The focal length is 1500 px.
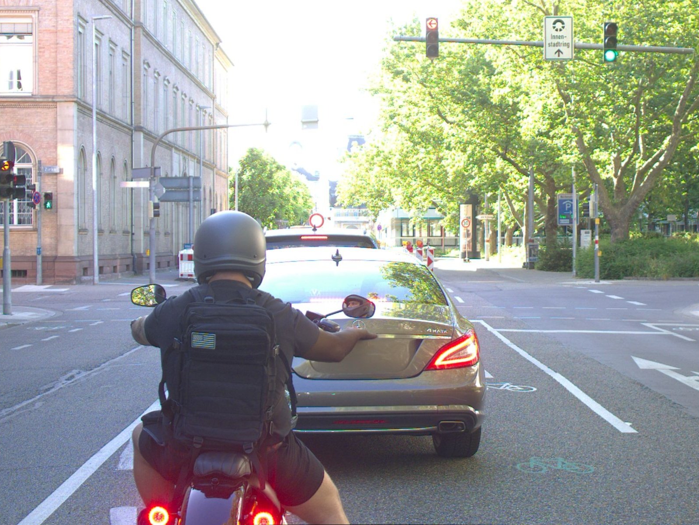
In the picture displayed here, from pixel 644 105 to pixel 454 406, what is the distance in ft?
155

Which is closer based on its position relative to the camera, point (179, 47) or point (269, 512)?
point (269, 512)

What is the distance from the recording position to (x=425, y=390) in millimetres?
9132

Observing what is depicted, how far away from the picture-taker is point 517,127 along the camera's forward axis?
6979 centimetres

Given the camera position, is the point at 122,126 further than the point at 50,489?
Yes

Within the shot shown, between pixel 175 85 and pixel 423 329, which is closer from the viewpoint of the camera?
pixel 423 329

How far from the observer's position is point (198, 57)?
7651 centimetres

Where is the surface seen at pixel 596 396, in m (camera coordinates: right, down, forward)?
(2.40, 1.29, 14.53)

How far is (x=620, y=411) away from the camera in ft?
43.7

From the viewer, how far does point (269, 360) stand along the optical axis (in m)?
4.87

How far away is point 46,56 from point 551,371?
34.8 meters

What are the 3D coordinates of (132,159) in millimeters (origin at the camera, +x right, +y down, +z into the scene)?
(-8298, -3923, 57397)

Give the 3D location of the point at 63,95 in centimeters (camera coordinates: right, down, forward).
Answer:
(-922, -534, 4829)

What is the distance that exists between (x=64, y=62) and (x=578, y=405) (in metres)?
37.3

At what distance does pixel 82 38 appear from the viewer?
48.3 metres

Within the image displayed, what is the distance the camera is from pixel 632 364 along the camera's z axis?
18117 mm

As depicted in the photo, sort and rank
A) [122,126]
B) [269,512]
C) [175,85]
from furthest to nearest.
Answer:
[175,85] → [122,126] → [269,512]

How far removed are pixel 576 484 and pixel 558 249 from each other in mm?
62861

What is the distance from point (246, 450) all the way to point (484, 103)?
65463mm

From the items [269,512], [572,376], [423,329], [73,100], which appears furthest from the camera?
[73,100]

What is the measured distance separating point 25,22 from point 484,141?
29.9 metres

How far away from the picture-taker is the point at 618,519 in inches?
323

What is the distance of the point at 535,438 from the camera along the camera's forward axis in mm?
11407
